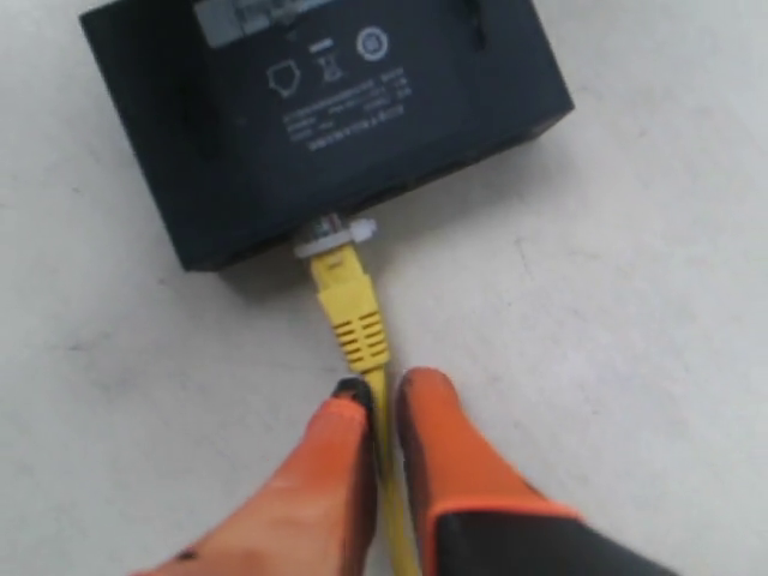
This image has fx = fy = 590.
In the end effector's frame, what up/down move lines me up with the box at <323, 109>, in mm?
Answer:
Move the gripper 62 millimetres up.
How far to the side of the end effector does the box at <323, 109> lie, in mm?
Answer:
It's 12 millimetres left.
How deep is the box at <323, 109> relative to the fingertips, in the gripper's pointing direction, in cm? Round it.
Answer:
1 centimetre from the fingertips.
